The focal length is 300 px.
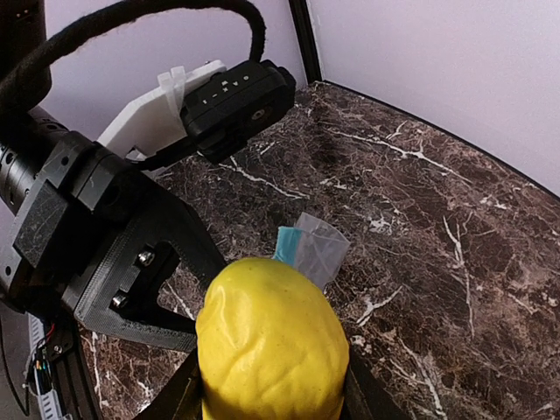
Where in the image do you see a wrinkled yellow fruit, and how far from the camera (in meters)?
[271,346], 0.068 meters

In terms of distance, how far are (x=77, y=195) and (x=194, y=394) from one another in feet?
0.235

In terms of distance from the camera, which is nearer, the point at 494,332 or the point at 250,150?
the point at 494,332

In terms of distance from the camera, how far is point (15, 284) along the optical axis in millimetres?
76

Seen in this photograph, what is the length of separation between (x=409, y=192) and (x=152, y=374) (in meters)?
0.431

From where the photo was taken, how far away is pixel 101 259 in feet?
0.334

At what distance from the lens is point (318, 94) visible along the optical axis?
2.123ft

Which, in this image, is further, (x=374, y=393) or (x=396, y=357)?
(x=396, y=357)

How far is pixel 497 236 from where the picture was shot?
0.322 meters

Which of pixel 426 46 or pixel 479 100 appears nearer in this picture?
pixel 479 100

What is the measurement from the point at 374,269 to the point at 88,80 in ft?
1.882

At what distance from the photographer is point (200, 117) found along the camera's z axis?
11.8 centimetres

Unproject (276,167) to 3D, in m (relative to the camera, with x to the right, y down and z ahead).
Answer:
(0.007, -0.074, 0.514)

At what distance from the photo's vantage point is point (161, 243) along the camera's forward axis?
4.34 inches

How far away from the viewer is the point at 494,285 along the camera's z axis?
28.5cm

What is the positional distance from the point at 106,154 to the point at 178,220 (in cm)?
3.7

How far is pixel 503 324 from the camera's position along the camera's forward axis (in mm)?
254

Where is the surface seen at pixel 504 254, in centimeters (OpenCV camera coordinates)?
(30.1, 5.6, 30.4)
